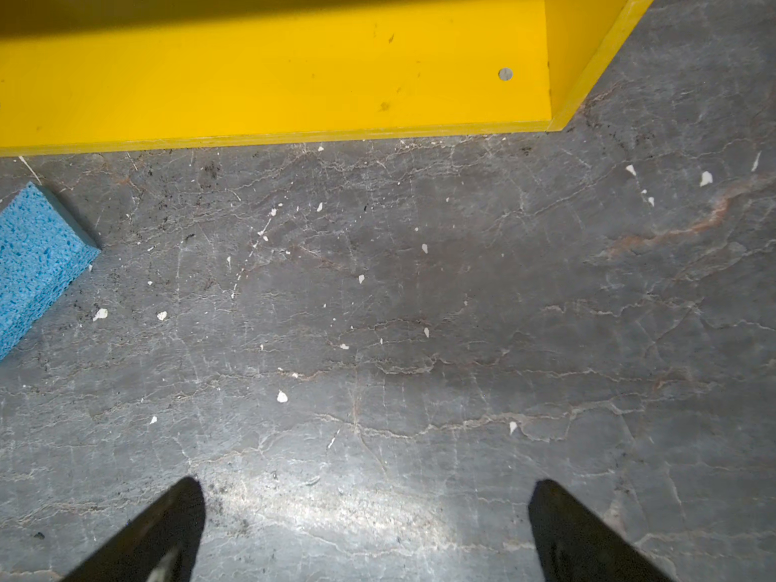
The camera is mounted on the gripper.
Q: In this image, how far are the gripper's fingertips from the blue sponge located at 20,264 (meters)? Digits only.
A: 0.33
